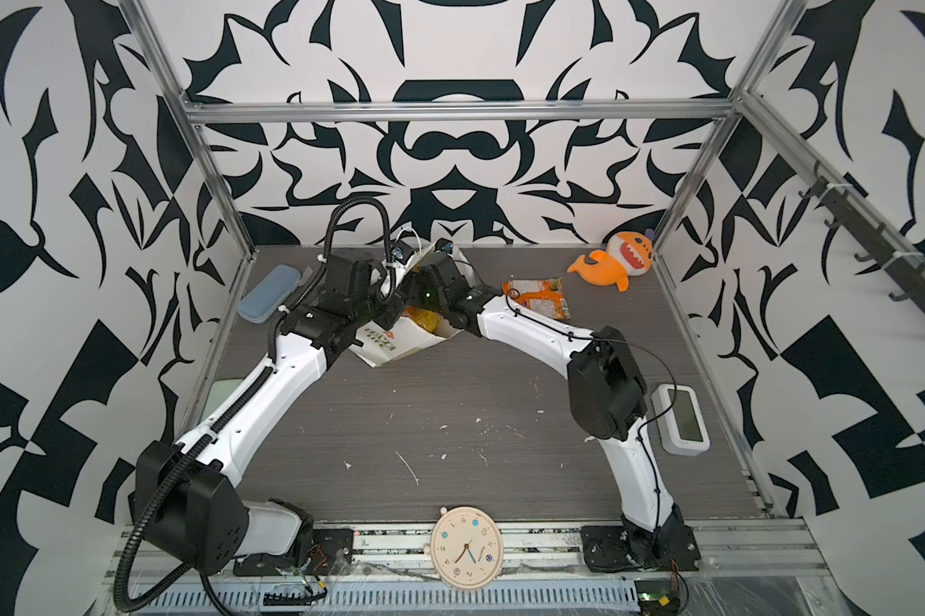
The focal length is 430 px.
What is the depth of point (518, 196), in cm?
115.7
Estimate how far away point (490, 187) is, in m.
1.14
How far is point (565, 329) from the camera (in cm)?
60.3
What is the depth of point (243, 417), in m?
0.46
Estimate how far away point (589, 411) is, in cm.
56.5
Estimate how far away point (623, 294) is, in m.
1.13
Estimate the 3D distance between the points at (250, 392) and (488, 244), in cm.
92.1
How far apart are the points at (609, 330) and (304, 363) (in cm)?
39.9
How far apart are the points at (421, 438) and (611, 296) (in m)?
0.61
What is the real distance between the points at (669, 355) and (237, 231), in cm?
109.0
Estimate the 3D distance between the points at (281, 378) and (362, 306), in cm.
18.3
